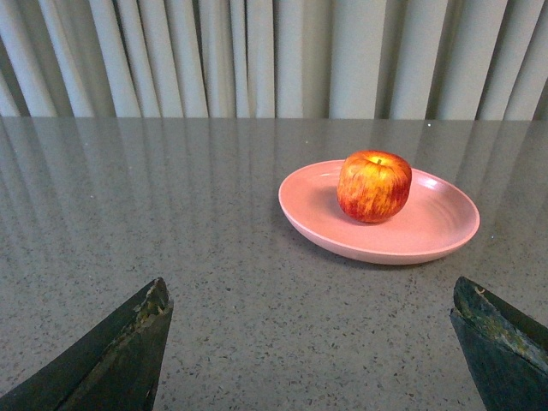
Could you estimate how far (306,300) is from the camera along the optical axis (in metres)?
0.255

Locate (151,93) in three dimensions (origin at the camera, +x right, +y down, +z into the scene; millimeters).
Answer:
(-252, -240, 698)

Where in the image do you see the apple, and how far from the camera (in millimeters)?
(374, 186), 307 millimeters

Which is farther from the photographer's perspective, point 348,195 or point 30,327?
point 348,195

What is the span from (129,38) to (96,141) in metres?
0.211

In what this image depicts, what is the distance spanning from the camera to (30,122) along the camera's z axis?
27.59 inches

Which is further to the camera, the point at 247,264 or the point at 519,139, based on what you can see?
the point at 519,139

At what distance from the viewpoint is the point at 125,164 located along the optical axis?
0.498 m

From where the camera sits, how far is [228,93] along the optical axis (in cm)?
70.2

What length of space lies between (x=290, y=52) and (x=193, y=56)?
0.187 meters

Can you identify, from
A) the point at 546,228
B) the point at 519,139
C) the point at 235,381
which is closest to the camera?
the point at 235,381

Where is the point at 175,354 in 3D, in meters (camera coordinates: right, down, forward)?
(-0.062, 0.091, 0.214)

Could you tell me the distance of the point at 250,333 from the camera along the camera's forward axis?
0.751 feet

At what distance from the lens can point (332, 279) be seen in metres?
0.277

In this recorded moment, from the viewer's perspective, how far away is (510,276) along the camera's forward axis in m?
0.282

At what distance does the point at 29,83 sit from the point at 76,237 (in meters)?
0.552

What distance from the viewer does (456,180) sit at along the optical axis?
1.495ft

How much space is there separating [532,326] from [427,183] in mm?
343
